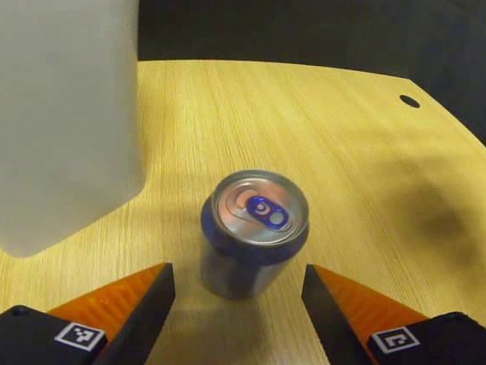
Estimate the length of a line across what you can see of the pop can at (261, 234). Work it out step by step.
True size ≈ 5.7 cm
Edges: (204, 234), (307, 234)
Size in pixels = 307 - 204 = 103 px
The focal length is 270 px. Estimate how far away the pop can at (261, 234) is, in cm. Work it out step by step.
Distance from the camera = focal length * true size / size in pixels = 270 * 5.7 / 103 = 14.9 cm
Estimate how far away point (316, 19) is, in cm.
45.1
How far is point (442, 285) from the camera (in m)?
0.225
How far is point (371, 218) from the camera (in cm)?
29.0
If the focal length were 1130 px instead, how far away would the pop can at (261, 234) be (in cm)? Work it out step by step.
Distance from the camera = focal length * true size / size in pixels = 1130 * 5.7 / 103 = 62.5 cm
